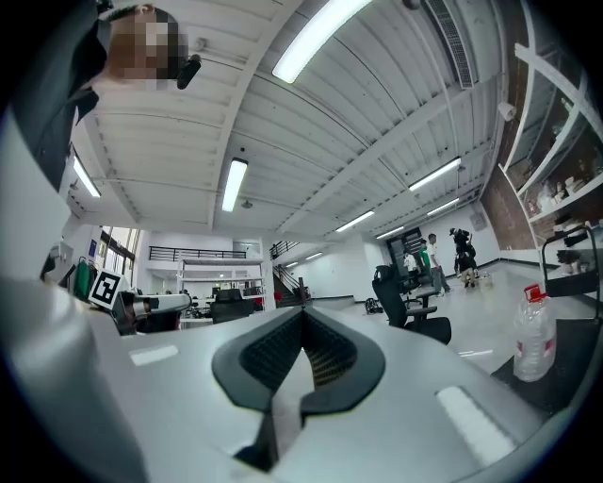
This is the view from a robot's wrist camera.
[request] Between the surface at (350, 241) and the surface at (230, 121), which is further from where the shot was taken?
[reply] The surface at (350, 241)
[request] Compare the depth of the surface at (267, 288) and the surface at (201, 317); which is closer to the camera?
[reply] The surface at (201, 317)
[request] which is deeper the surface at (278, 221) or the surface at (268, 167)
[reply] The surface at (278, 221)
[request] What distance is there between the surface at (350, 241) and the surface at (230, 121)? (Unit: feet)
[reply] Approx. 16.8 feet
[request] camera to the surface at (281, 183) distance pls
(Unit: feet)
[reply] Approx. 8.2 feet
